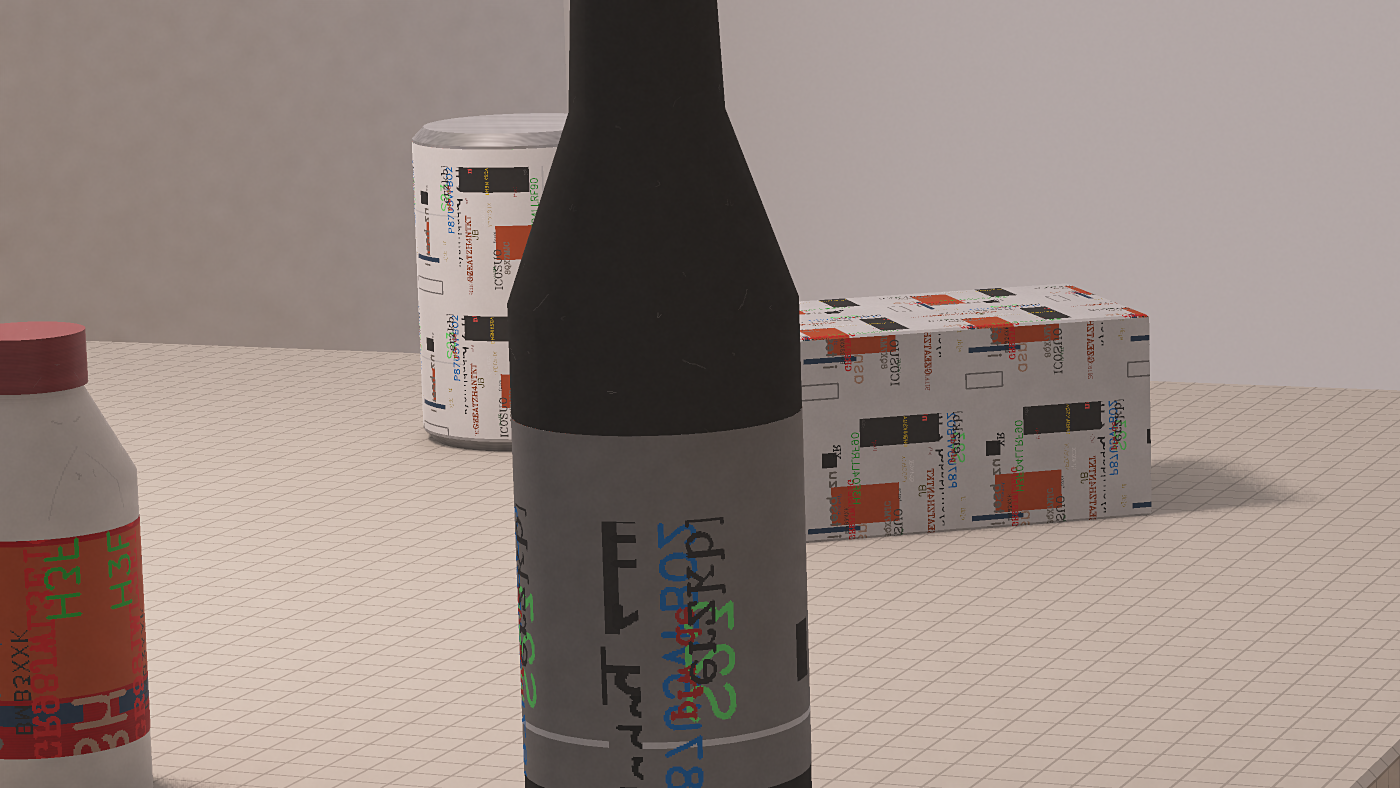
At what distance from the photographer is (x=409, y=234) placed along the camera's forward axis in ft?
19.893

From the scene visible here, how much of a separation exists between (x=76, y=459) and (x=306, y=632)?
210 millimetres

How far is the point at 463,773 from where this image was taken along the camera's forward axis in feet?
3.521

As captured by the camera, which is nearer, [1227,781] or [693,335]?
[693,335]

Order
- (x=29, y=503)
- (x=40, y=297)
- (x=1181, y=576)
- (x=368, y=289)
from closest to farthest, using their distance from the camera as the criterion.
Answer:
(x=29, y=503) < (x=1181, y=576) < (x=40, y=297) < (x=368, y=289)

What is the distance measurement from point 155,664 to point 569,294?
36.1cm

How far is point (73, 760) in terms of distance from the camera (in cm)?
104.1

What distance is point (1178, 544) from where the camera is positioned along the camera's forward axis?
1320 mm

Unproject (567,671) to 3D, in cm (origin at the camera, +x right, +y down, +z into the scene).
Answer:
(-2.7, 5.6, 88.8)

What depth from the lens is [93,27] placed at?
215.35 inches

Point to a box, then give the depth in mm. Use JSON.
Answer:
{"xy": [973, 411], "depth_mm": 1345}

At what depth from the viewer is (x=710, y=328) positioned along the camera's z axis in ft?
2.861

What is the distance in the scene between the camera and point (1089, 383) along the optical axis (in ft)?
4.440

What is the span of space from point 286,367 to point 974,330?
0.440 metres

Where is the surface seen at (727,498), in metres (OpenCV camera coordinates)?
(0.006, 0.021, 0.879)

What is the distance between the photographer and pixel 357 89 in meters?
5.941

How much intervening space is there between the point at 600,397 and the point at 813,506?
18.40 inches

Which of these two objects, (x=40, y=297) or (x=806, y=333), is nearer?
(x=806, y=333)
